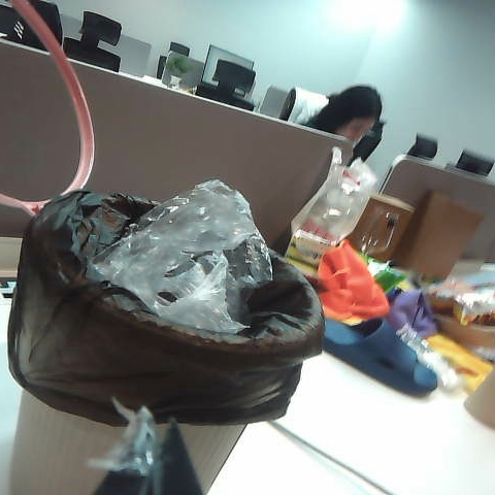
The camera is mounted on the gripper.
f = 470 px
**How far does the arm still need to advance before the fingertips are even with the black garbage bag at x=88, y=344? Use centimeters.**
16 centimeters

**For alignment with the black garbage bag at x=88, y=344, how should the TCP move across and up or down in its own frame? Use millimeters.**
64 millimeters left, then 114 millimeters down

